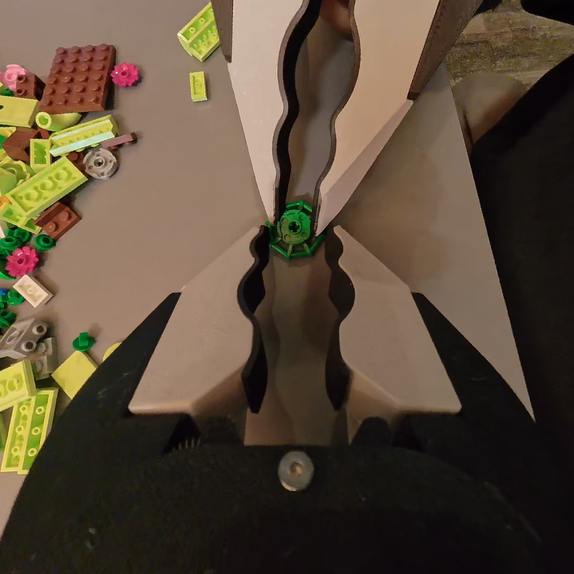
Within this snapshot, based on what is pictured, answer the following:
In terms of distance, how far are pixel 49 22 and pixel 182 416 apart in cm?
24.8

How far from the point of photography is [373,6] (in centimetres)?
8.5

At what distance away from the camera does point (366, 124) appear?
102 mm

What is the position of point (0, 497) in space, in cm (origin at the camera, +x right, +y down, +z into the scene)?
(-12.2, 8.9, 14.3)

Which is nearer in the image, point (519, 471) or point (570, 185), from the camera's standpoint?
point (519, 471)

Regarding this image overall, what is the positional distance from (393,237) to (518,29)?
1368 mm

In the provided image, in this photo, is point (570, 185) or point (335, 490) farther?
point (570, 185)

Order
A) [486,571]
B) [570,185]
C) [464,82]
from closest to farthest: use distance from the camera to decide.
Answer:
1. [486,571]
2. [570,185]
3. [464,82]

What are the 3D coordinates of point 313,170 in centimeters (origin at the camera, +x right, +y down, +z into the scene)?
(1.4, -6.3, 15.6)

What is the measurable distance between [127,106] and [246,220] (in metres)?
0.097

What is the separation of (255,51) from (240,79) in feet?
0.034

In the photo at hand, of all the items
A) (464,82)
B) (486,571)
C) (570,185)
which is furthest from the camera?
(464,82)

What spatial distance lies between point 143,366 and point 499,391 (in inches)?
3.23

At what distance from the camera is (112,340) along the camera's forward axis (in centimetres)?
15.0

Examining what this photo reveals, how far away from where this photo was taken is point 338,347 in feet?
0.256

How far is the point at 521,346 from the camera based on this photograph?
14.2cm

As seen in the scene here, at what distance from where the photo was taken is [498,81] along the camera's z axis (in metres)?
0.248

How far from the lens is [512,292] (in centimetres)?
14.6

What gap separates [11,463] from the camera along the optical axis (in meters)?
0.139

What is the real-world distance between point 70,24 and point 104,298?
0.556ft

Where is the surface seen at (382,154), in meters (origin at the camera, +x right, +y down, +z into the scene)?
(0.052, -0.072, 0.155)

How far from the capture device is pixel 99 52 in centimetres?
16.7
